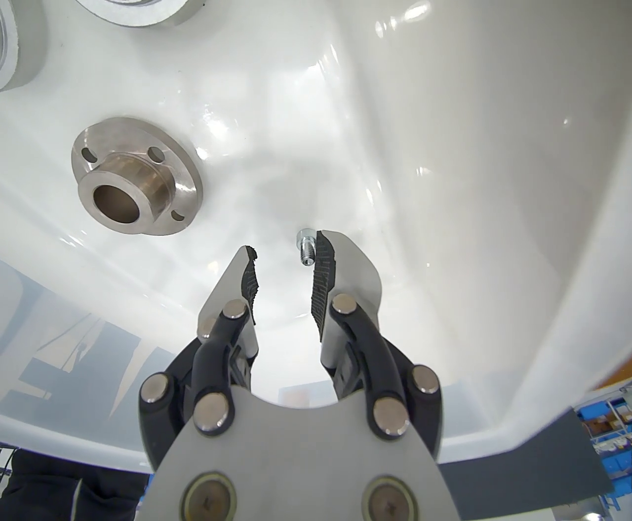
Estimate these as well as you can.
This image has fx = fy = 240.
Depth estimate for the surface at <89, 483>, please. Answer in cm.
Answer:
53.3
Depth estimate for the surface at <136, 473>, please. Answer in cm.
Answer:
59.7
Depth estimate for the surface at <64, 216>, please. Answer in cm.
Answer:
13.4
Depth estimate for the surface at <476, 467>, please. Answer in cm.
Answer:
60.9
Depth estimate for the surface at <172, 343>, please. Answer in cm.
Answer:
21.7
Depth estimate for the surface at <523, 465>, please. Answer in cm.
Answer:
56.1
